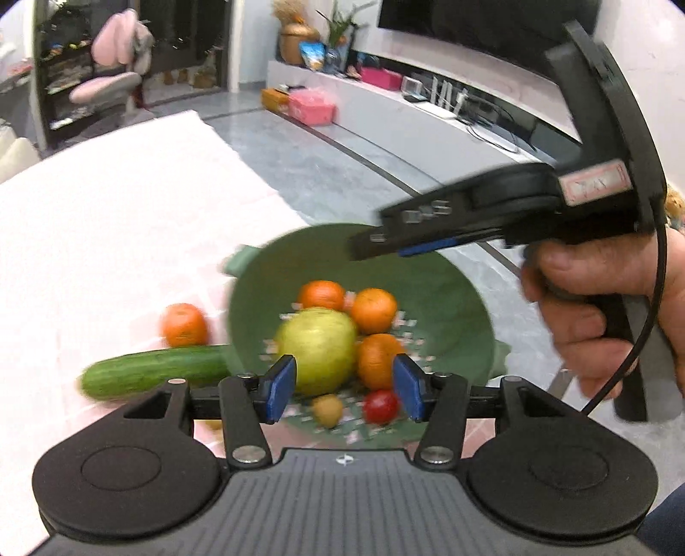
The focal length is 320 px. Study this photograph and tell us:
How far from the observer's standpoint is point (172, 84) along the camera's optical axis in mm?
2660

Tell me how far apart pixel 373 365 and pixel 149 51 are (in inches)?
87.95

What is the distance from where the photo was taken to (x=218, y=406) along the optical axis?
0.310 ft

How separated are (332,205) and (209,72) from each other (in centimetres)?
262.7

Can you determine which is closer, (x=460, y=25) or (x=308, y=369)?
(x=308, y=369)

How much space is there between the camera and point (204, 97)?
7.166ft

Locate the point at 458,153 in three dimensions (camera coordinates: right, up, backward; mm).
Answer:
(521, 603, -1303)

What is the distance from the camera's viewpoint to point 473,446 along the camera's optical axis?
0.226 meters

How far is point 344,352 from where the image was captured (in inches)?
8.66

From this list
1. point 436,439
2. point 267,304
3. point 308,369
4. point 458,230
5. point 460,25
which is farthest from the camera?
point 460,25

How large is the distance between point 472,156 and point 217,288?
1308mm

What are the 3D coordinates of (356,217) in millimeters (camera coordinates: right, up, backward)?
(46, 251, -1145)

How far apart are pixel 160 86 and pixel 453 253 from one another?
3.584m

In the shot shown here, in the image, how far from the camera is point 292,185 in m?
1.251

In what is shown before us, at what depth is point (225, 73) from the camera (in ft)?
7.427

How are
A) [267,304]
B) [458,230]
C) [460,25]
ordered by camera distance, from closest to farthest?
[458,230] → [267,304] → [460,25]

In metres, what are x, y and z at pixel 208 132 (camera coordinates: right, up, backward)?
(-0.294, 0.333, -0.589)

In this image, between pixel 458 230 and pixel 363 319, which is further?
pixel 363 319

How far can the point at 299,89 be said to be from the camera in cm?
176.7

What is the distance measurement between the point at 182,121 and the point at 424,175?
1.177m

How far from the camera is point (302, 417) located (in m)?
0.224

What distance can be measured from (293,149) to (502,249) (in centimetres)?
110.1

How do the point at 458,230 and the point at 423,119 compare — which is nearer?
the point at 458,230
